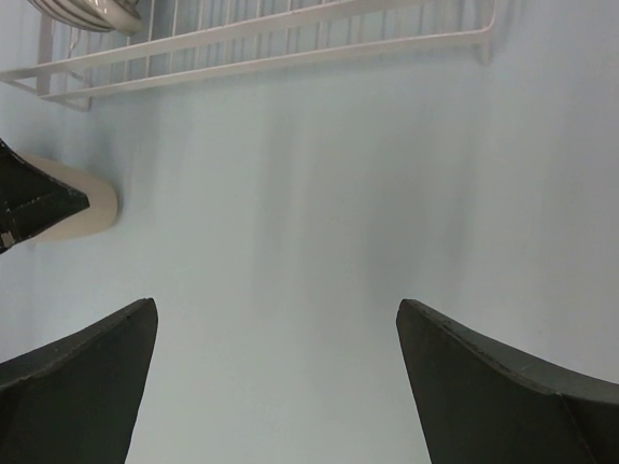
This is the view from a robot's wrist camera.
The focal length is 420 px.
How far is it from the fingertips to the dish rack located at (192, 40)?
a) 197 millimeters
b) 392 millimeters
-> a)
